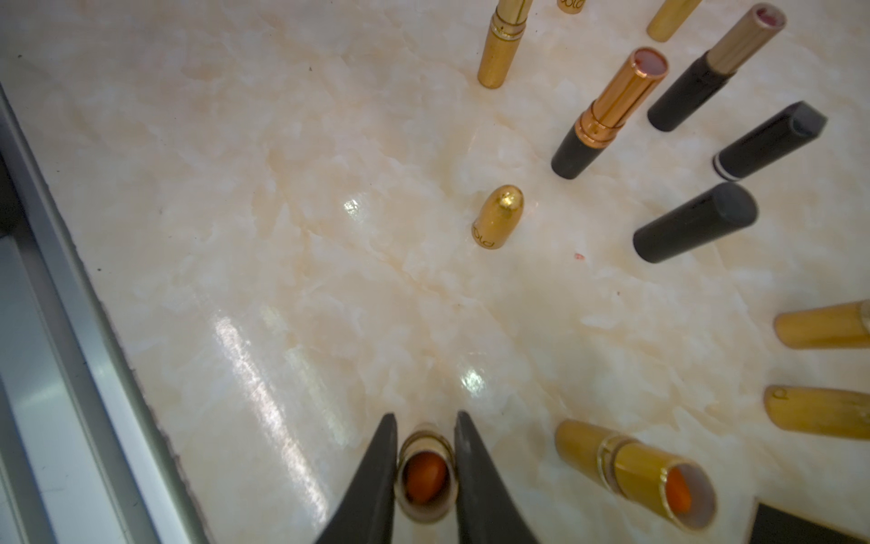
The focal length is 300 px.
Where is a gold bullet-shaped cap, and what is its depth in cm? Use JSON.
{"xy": [500, 214], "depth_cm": 13.5}
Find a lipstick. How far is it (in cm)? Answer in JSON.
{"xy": [711, 70], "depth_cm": 16.1}
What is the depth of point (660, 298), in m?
0.162
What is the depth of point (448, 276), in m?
0.157
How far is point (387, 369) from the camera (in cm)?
14.2
